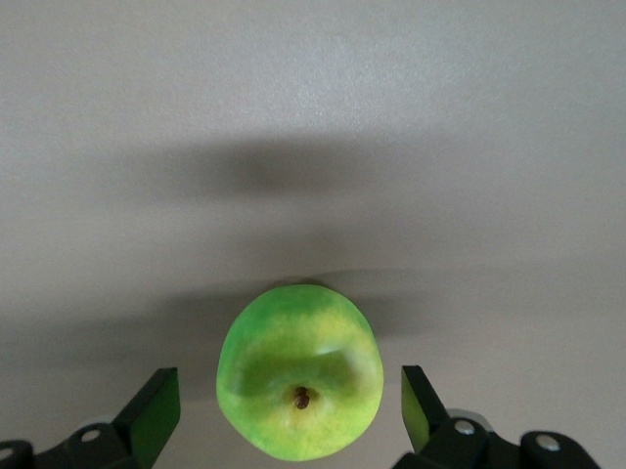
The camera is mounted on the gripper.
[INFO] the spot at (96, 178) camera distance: 20.5 cm
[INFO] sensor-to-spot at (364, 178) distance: 20.6 cm
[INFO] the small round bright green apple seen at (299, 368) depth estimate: 16.2 cm
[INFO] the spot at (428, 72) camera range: 19.2 cm
